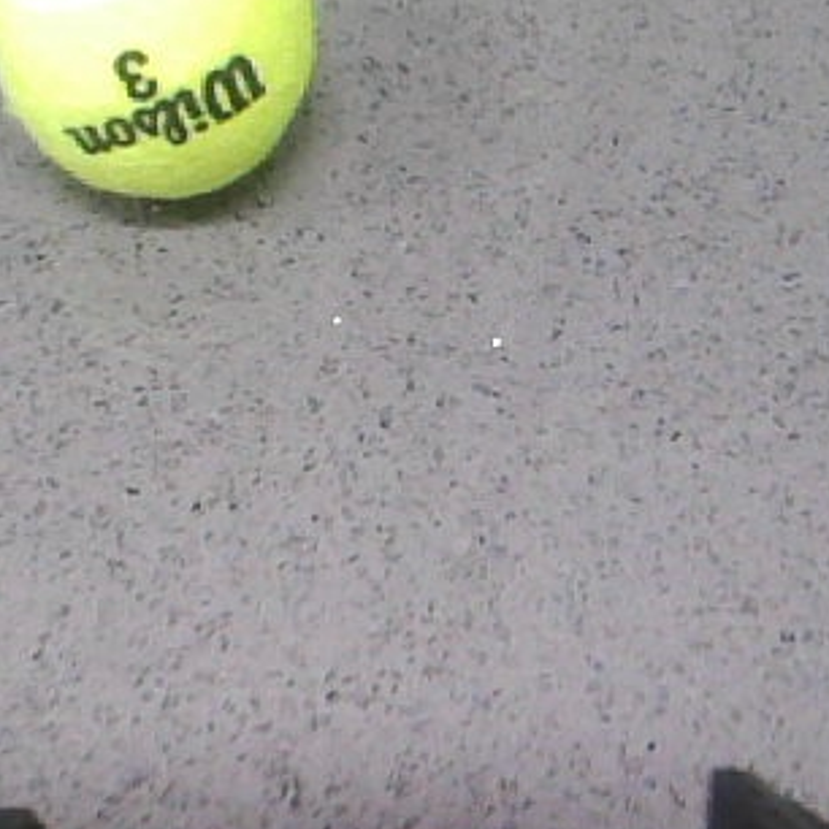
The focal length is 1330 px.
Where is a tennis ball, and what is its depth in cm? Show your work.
Location: (158, 96)
Edges: (4, 96), (302, 96)
Apparent size = 302 - 4 = 298 px
Real size ~ 6.1 cm
Distance from the camera = focal length * real size / apparent size = 1330 * 6.1 / 298 = 27.2 cm
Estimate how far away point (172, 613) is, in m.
0.265
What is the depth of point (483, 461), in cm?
28.4
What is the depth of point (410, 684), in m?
0.261
